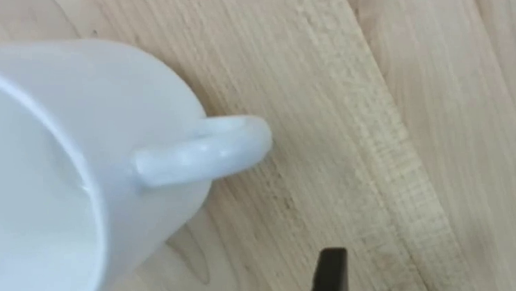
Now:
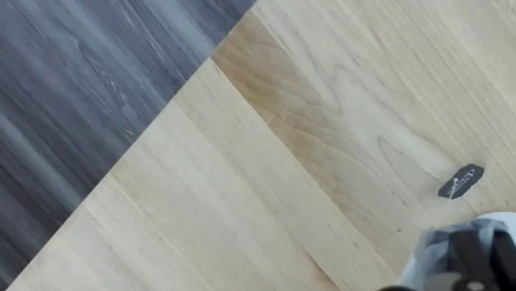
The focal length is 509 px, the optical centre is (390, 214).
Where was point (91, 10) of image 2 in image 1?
out of view
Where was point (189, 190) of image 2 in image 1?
out of view
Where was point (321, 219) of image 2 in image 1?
out of view
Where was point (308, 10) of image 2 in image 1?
out of view
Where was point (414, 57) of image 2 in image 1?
out of view
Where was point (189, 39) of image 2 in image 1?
out of view
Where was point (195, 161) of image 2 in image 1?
out of view
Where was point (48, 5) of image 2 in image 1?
out of view
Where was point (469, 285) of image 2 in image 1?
on the gripper
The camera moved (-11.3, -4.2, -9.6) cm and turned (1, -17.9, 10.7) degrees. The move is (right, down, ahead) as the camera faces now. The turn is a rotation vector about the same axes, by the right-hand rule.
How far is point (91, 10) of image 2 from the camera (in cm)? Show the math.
Match in image 1: out of view, so can't triangulate
Depth by eye ≈ 133.8 cm
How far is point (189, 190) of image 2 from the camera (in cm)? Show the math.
Match in image 1: out of view, so can't triangulate
Depth by eye ≈ 36.5 cm
